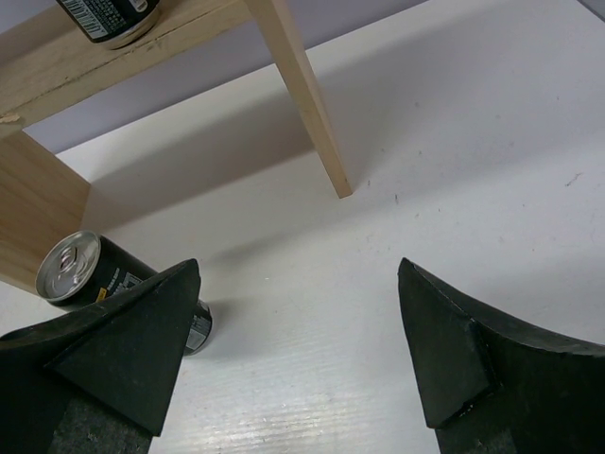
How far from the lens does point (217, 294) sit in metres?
0.379

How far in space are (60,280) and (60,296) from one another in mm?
13

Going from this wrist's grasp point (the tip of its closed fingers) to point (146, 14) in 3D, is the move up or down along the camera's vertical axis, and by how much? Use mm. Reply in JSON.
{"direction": "up", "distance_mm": 156}

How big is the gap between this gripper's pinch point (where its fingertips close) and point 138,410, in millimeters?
72

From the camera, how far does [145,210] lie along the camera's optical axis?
495mm

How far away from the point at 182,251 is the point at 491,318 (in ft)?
1.283

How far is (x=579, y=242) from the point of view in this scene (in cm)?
28.7

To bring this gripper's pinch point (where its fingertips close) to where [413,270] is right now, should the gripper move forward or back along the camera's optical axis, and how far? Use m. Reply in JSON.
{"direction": "back", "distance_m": 0.020}

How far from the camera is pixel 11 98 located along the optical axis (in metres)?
0.271

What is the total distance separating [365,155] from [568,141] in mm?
191

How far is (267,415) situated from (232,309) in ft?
0.345

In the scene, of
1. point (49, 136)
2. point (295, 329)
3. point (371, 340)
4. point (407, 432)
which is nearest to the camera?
point (407, 432)

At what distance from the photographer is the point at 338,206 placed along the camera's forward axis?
386mm

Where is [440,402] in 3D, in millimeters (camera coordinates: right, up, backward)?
(35, -48, -100)

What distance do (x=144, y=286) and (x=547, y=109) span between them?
0.401 meters

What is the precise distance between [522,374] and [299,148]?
16.26 inches

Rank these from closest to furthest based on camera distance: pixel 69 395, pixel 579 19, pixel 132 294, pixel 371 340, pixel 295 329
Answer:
pixel 69 395, pixel 132 294, pixel 371 340, pixel 295 329, pixel 579 19

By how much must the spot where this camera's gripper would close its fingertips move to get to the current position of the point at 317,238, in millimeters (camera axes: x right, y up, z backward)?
(12, 5, -224)

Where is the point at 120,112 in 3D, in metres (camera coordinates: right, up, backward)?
(-0.325, 0.193, -0.630)

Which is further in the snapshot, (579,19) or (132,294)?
(579,19)

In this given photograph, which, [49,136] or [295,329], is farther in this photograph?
[49,136]

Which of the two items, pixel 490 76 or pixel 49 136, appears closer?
pixel 490 76

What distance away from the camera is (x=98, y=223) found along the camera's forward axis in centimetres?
51.5

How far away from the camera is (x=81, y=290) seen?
241 millimetres

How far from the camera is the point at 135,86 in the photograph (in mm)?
597

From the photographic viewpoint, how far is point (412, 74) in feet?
1.497

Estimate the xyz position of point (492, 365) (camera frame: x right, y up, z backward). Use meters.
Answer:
(0.035, -0.027, -0.070)
